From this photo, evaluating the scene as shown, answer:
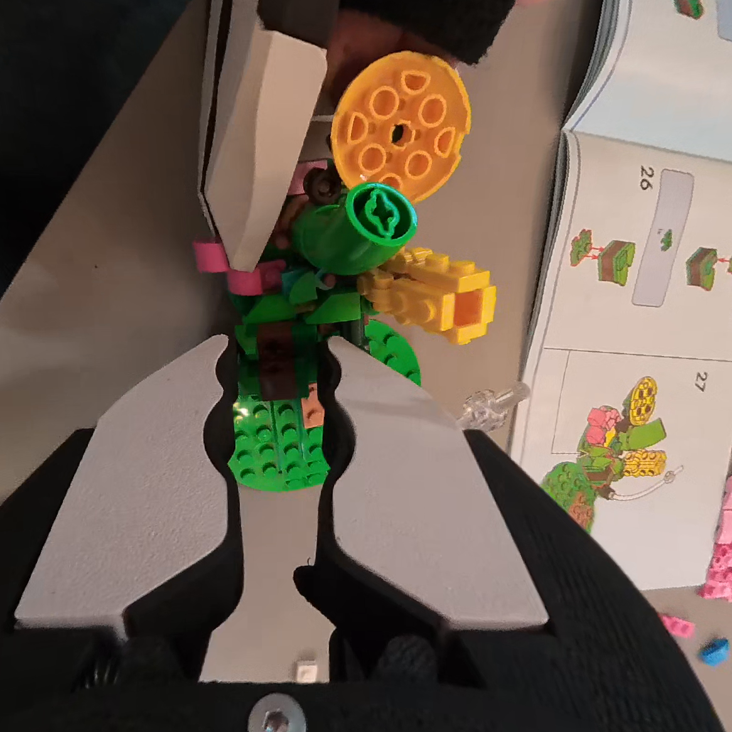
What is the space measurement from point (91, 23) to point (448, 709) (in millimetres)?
329

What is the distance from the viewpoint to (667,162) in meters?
0.23

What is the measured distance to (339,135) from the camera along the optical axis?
4.38 inches

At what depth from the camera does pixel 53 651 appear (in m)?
0.05

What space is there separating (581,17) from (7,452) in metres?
0.26

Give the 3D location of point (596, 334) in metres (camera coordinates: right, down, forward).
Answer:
(0.093, -0.013, 0.234)

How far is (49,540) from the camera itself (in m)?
0.07

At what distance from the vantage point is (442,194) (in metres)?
0.20

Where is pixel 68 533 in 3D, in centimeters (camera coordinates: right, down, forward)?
(-4.4, 2.4, 6.7)

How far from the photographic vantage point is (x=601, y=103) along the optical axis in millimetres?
209

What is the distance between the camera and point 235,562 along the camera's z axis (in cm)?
7.0

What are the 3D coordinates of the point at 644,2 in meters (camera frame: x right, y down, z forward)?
(0.093, -0.126, 0.199)

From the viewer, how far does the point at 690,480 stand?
0.27m

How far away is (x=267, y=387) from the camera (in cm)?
13.6
